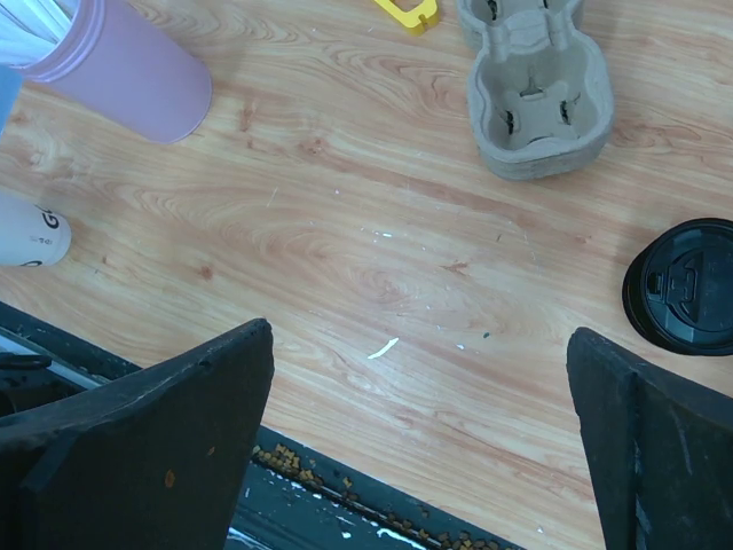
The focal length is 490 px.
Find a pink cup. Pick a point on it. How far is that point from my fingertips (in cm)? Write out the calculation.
Where the fingertips would meet: pixel (418, 331), depth ≈ 14.9 cm
Pink cup: pixel (117, 68), depth ≈ 43.0 cm
Forward = object depth - fingertip depth = 43.0 - 14.9 = 28.1 cm
Right of the fingertips ≈ -27.8 cm
Down from the fingertips ≈ -19.8 cm
Straight-line distance = sqrt(forward^2 + right^2 + down^2) = sqrt(28.1^2 + (-27.8)^2 + (-19.8)^2) = 44.2 cm
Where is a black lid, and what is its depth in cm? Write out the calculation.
Pixel: (704, 291)
Edge pixels: (704, 219), (704, 354)
Apparent size = 354 - 219 = 135 px
Physical size ≈ 9.2 cm
Distance = focal length * physical size / apparent size = 490 * 9.2 / 135 = 33.4 cm
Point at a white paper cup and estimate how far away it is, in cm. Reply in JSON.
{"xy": [13, 234], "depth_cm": 48.0}
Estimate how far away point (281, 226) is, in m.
0.49
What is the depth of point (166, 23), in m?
0.56
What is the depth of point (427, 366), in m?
0.44
